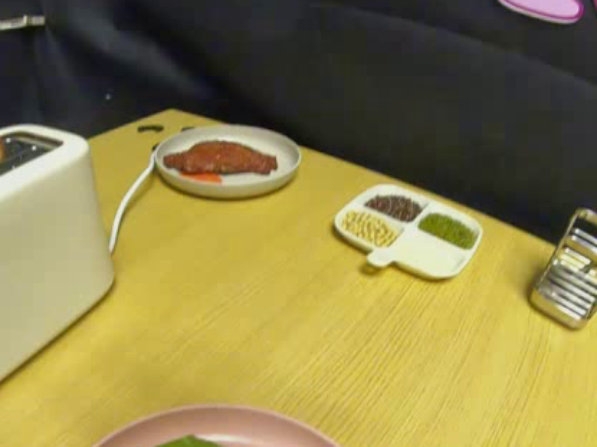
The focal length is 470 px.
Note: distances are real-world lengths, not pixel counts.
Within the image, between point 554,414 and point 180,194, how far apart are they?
495 mm

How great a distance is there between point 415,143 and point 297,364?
44.7cm

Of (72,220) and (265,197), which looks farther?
(265,197)

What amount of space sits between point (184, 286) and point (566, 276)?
388 mm

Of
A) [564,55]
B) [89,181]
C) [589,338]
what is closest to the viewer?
[89,181]

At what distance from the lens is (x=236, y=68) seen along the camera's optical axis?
2.505 feet

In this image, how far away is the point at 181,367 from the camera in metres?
0.341

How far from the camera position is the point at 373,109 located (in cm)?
68.1

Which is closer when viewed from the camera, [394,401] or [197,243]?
[394,401]

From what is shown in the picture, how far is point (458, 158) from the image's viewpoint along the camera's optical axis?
65.0 centimetres

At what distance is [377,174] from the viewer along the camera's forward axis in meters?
0.683

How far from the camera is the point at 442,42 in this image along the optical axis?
0.574 meters

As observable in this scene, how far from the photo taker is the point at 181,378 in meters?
0.331

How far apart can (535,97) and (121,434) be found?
619mm

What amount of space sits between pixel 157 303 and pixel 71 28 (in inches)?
31.71

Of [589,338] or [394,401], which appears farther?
[589,338]

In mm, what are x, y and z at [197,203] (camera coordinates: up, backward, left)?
(30, -559, 120)

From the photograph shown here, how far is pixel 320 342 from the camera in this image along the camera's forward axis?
0.381 m

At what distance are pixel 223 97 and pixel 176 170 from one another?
0.856 feet

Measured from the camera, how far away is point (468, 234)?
53.9 centimetres

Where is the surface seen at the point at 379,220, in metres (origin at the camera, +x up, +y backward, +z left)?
(0.005, -0.547, -0.094)

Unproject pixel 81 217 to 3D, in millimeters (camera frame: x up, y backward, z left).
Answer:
(9, -331, 163)

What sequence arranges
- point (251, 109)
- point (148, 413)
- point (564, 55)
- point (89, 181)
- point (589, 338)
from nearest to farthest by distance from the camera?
point (148, 413) → point (89, 181) → point (589, 338) → point (564, 55) → point (251, 109)
